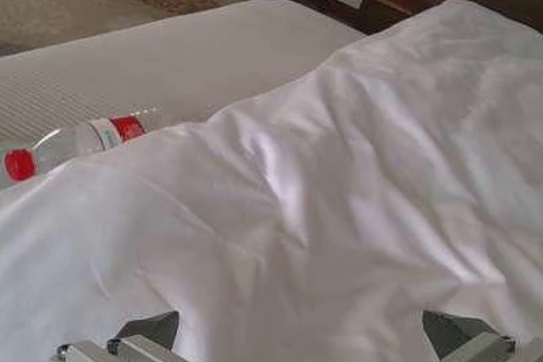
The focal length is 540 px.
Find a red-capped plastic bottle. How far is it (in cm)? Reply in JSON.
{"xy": [94, 136], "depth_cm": 58.7}
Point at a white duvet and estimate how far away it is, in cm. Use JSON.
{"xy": [463, 165], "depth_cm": 56.0}
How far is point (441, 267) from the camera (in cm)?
40.2
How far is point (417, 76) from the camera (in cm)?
75.3
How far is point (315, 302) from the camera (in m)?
0.327
